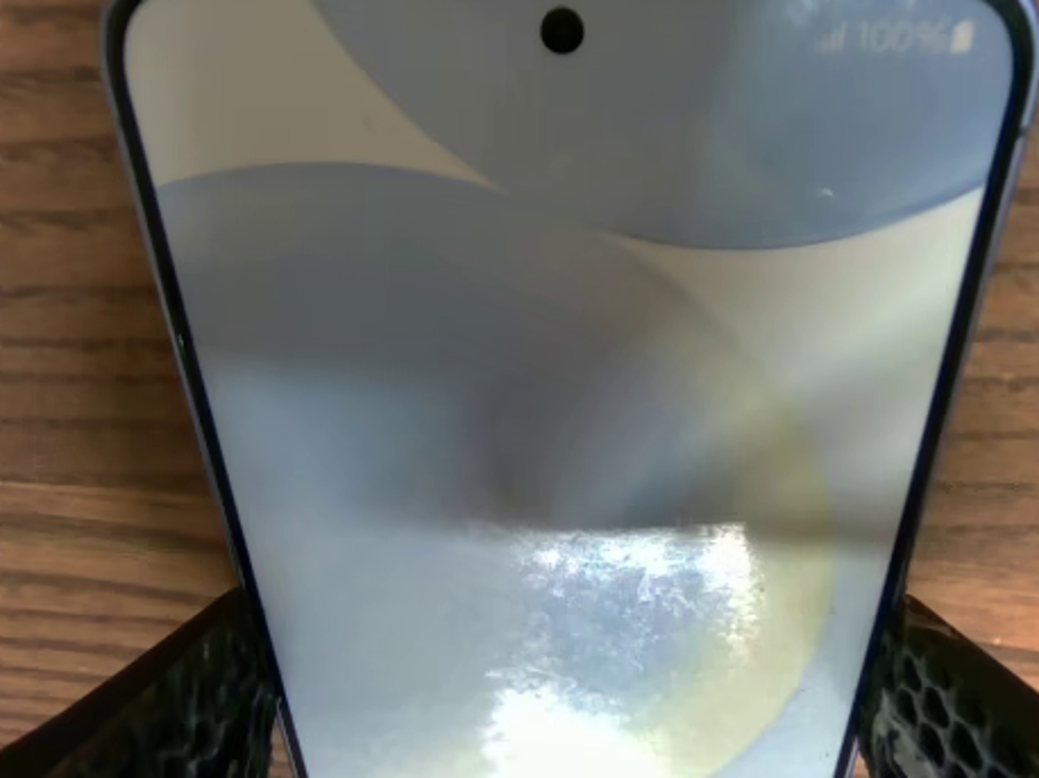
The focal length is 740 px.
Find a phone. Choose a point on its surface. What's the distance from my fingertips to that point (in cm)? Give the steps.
Where the fingertips would meet: at (577, 633), depth ≈ 9.5 cm
Phone: at (575, 207), depth ≈ 7.0 cm
Ahead = object depth - fingertip depth = 7.0 - 9.5 = -2.5 cm
Right of the fingertips ≈ 0.0 cm
Down from the fingertips ≈ -4.9 cm
Total distance = √(ahead² + right² + down²) = √((-2.5)² + 0.0² + (-4.9)²) = 5.5 cm
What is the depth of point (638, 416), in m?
0.080
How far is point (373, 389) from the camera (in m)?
0.079
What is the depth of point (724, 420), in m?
0.080
